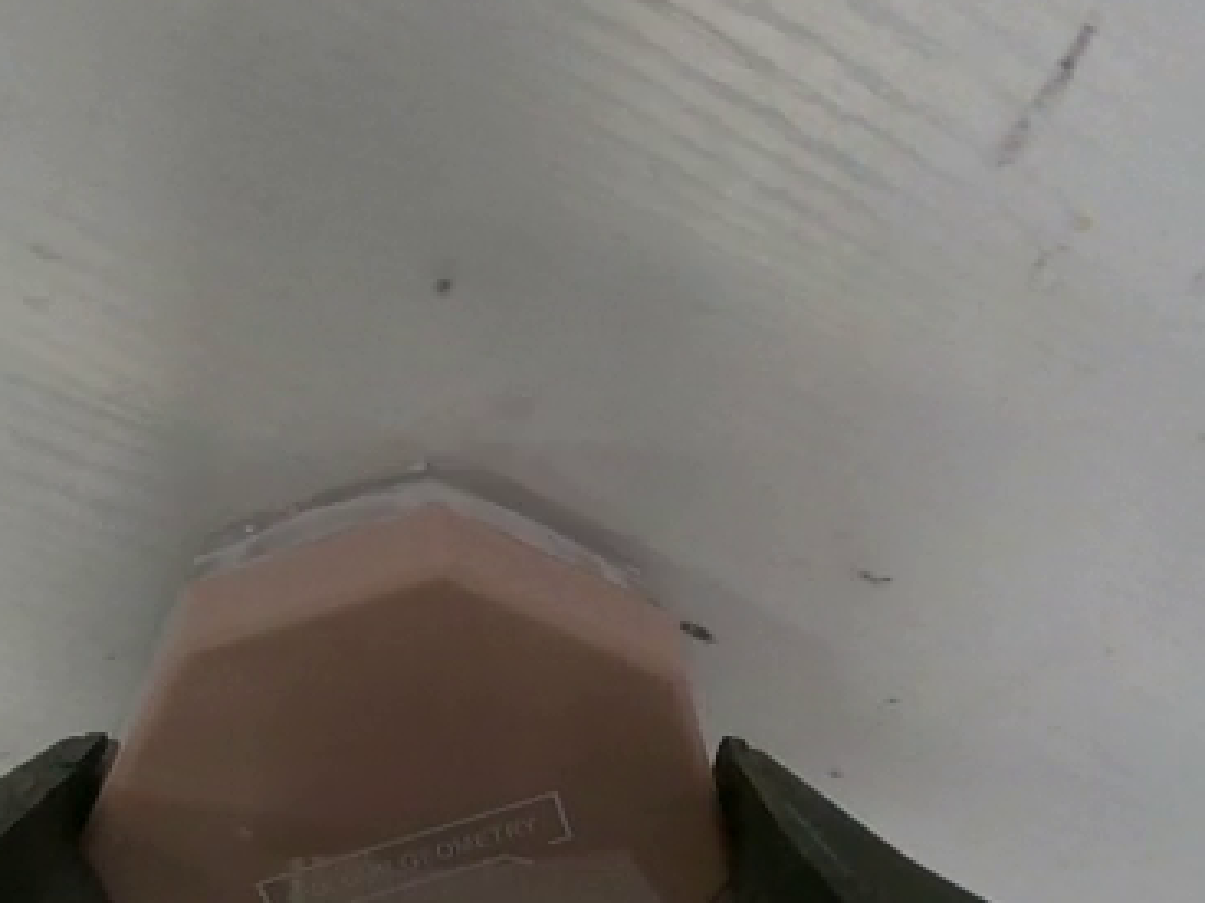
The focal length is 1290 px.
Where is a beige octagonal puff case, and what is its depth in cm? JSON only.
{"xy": [398, 838], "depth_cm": 12.8}
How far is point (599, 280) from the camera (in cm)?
13.9
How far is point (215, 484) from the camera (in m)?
0.149
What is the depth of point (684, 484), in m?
0.149
